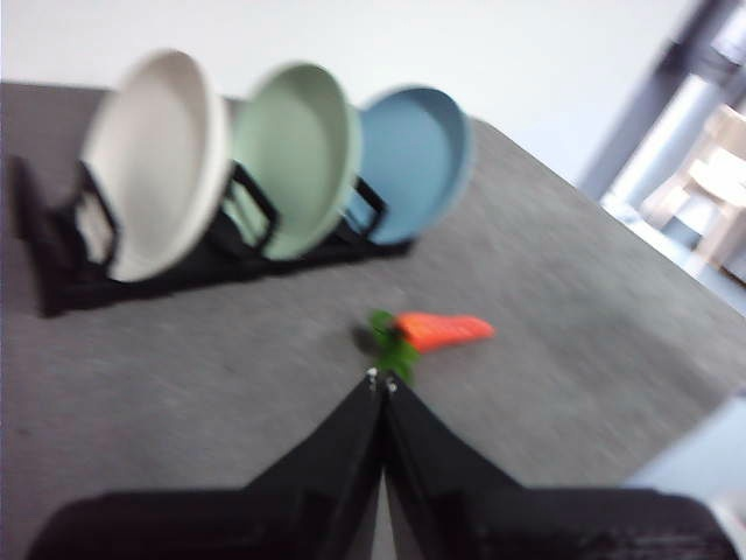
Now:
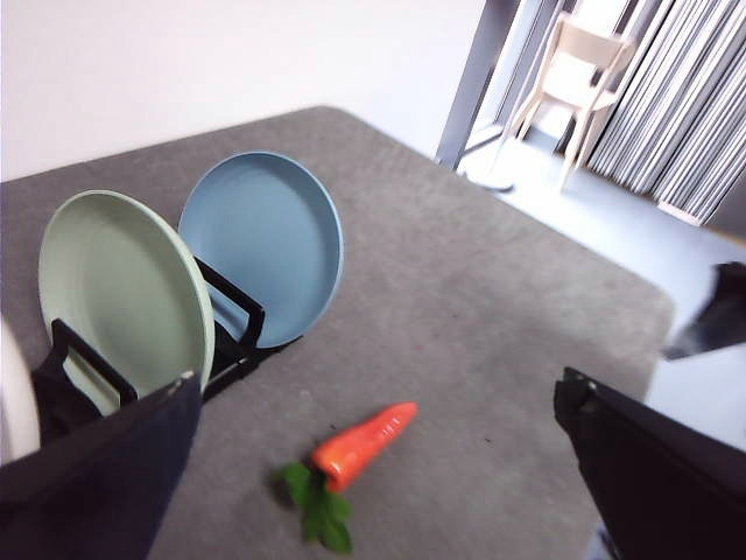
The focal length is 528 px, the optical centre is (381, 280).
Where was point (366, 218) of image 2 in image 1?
[487, 198]
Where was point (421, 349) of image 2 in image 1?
[509, 298]
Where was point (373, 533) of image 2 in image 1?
[430, 396]
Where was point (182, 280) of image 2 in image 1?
[337, 144]
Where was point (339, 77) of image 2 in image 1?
[493, 93]
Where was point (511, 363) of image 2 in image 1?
[592, 336]
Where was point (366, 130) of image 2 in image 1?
[505, 141]
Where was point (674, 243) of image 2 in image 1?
out of view
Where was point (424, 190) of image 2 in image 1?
[546, 196]
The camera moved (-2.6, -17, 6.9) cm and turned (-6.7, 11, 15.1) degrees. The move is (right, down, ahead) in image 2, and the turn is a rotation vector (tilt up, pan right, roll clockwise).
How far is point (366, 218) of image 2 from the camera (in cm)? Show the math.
Match in image 1: (487, 198)
Lens distortion: small
With the camera's turn undone = (487, 198) rotated by (6.7, -11, -15.1) degrees = (353, 124)
Parallax in y = 124 - 218 = -94 px
Pixels from centre = 124 - 280 = -156 px
Depth = (focal length × move down - pixels from centre × move ahead) / parallax = (528 × (-17) - (-156) × 6.9) / (-94) = (-8976 - (-1076.4)) / (-94) = -7899.6 / (-94) = 84.0 cm
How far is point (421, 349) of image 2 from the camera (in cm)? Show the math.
Match in image 1: (509, 298)
Lens distortion: small
With the camera's turn undone = (509, 298) rotated by (6.7, -11, -15.1) degrees = (399, 217)
Parallax in y = 217 - 349 = -132 px
Pixels from centre = 217 - 280 = -63 px
Depth = (focal length × move down - pixels from centre × move ahead) / parallax = (528 × (-17) - (-63) × 6.9) / (-132) = (-8976 - (-434.7)) / (-132) = -8541.3 / (-132) = 64.7 cm
